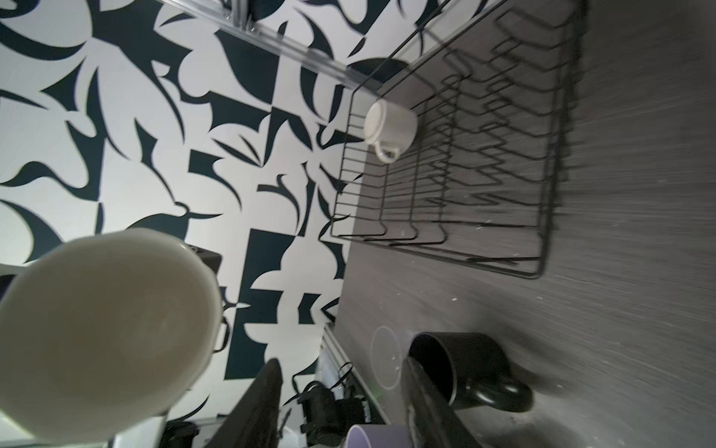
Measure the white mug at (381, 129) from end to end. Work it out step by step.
Physical span ≈ 10.5 cm
Edges: (364, 122), (412, 142)
Apparent span = √((412 - 364)² + (142 - 122)²) = 52 px
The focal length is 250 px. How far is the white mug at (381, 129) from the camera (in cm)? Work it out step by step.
Depth = focal length × physical span / apparent span = 250 × 10.5 / 52 = 50.5 cm
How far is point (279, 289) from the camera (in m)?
0.745
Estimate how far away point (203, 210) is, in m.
0.649
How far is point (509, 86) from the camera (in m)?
0.363
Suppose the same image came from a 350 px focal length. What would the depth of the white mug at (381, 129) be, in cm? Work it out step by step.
Depth = focal length × physical span / apparent span = 350 × 10.5 / 52 = 70.7 cm
